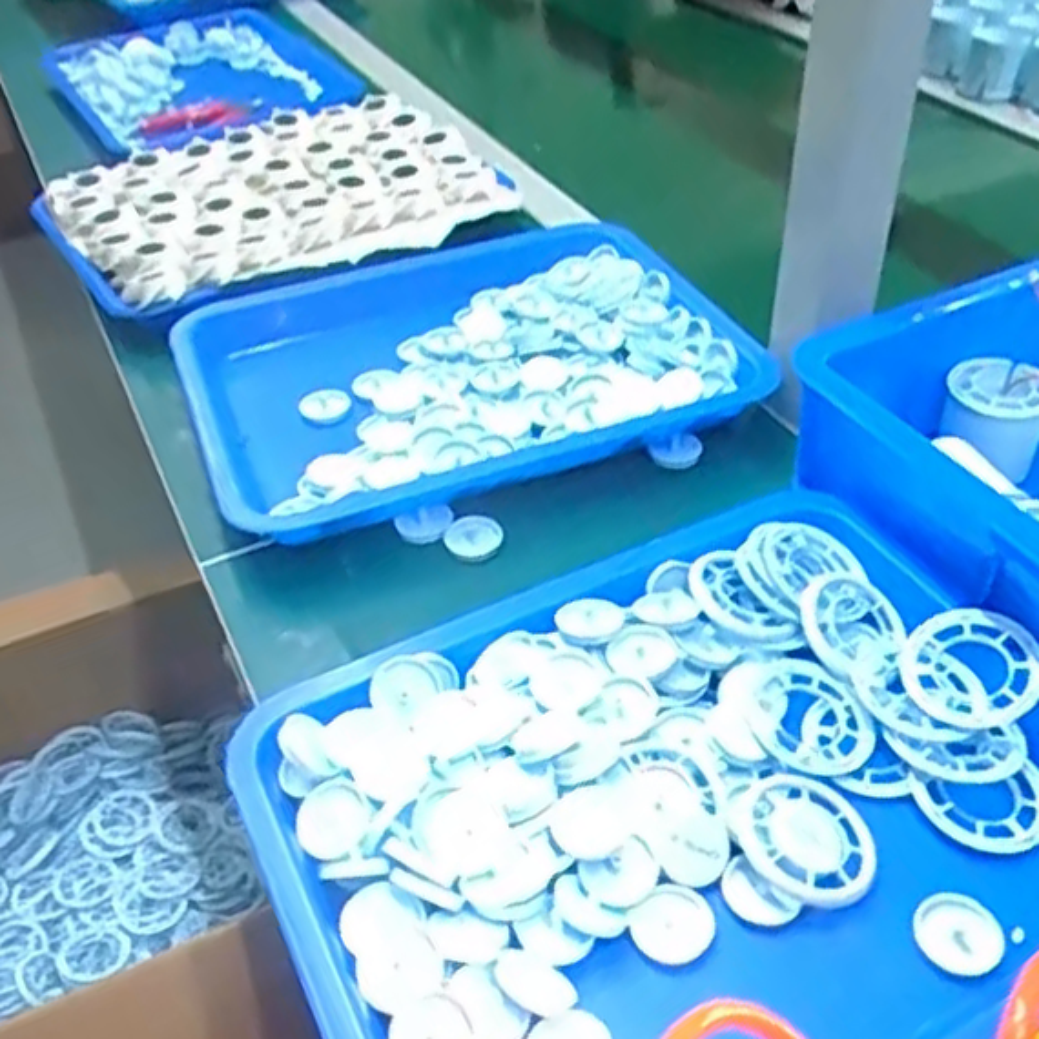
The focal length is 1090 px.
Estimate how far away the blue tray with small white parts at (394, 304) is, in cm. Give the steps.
Opposite edges: (208, 474), (751, 334)
Physical size: about 36.3 cm
Size in the image = sqrt((751 - 208)^2 + (474 - 334)^2) = 561 px
Distance = focal length * physical size / size in the image = 1090 * 36.3 / 561 = 70.5 cm
